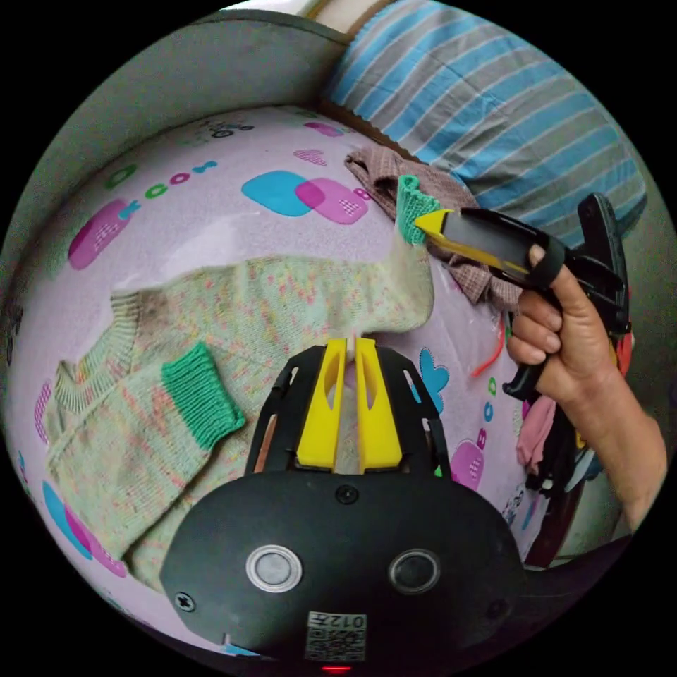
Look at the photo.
The distance between the lens and the surface at (332, 285) is 22.0 cm.
The distance from the camera to the surface at (238, 254) exceeds that to the surface at (170, 295) by 4.8 cm.
The depth of the surface at (251, 247) is 20.4 cm.
Along the camera's viewing axis, the surface at (194, 393) is 13.2 cm out.
The surface at (484, 343) sits 33.7 cm from the camera.
